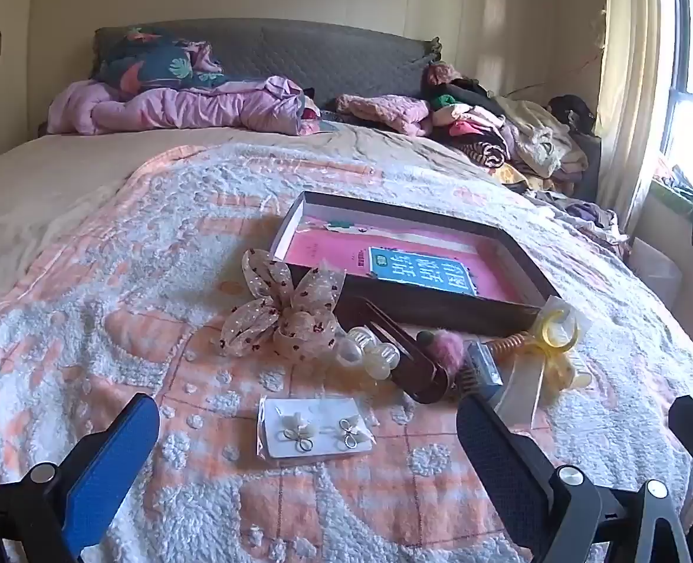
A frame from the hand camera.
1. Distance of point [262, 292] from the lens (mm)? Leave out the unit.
275
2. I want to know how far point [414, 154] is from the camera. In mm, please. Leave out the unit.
1215
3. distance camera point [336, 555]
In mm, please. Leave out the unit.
148
